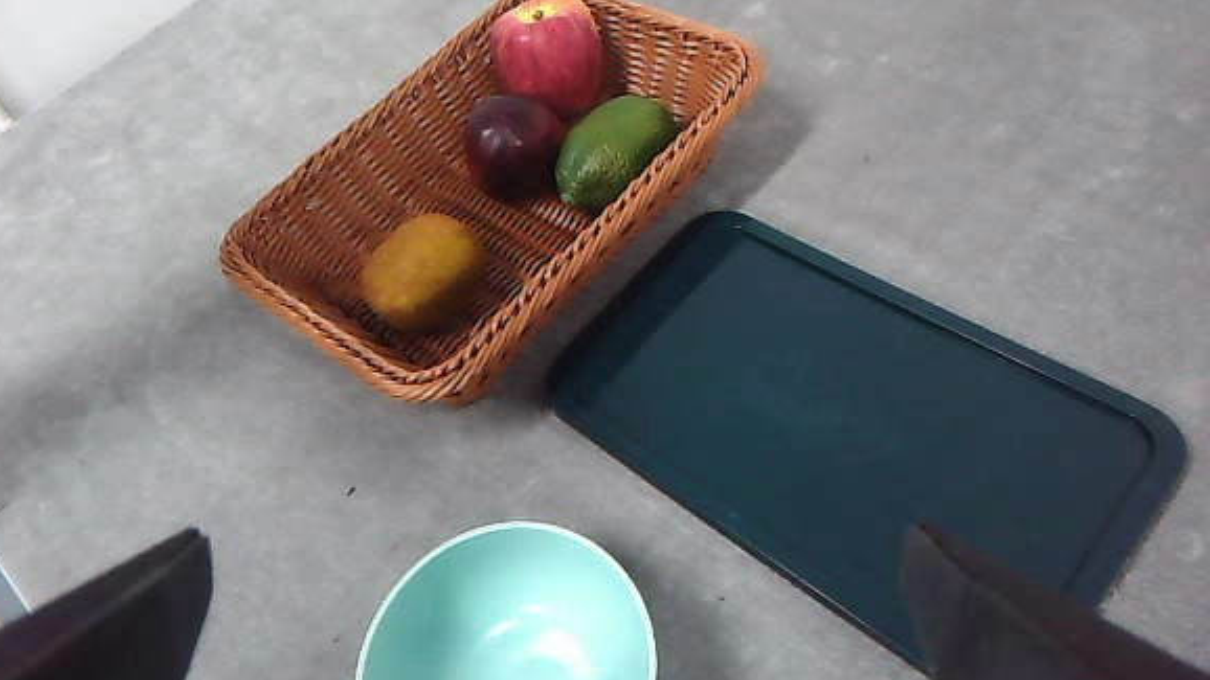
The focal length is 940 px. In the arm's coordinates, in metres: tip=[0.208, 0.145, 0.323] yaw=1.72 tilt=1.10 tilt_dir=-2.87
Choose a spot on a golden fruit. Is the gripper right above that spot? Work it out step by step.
Golden fruit: at (423, 268)
Going straight down, the gripper lands: below the picture
Error right in the picture ≈ -0.127 m
Error up in the picture ≈ 0.295 m
Picture right, in the arm's axes = (cos(yaw), sin(yaw)) = (cos(1.72), sin(1.72)) = (-0.149, 0.989)
Picture up, in the arm's axes = (-sin(yaw), cos(yaw)) = (-0.989, -0.149)
Move = error right × picture right + error up × picture up = -0.127 × (-0.149, 0.989) + 0.295 × (-0.989, -0.149) = (-0.273, -0.170) m
Target = tip + move = (0.208, 0.145) + (-0.273, -0.170) = (-0.065, -0.025) m
Length of the move = √((-0.273)² + (-0.170)²) = 0.322 m
Lined up (within 0.02 m)? 0.322 ≥ 0.02, so no
